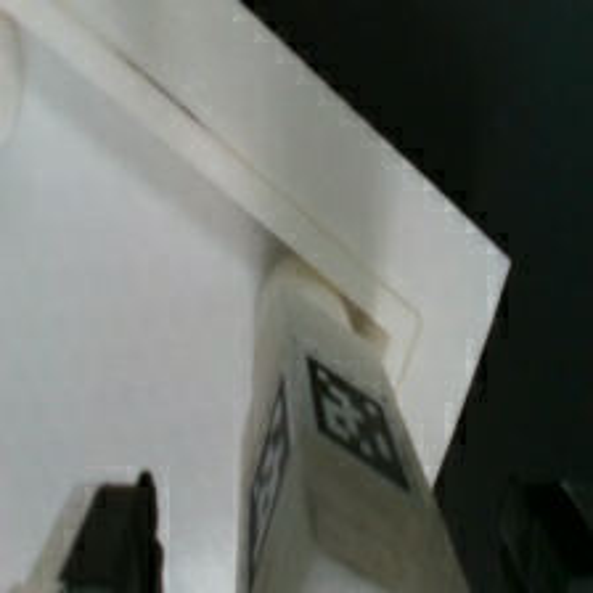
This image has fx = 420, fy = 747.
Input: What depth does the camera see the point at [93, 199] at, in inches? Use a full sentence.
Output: Along the camera's viewing axis, the point at [93, 199] is 5.5 in out.
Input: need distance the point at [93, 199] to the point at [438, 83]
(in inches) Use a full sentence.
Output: The straight-line distance between the point at [93, 199] and the point at [438, 83] is 4.6 in.
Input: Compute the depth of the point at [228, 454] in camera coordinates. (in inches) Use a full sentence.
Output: The distance from the camera to the point at [228, 454] is 6.2 in.
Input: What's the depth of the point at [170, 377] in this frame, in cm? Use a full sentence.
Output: Seen from the camera, the point at [170, 377] lies at a depth of 15.2 cm.
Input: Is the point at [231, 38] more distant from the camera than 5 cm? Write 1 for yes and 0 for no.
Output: 1
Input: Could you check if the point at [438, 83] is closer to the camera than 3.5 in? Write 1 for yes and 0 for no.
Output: 0
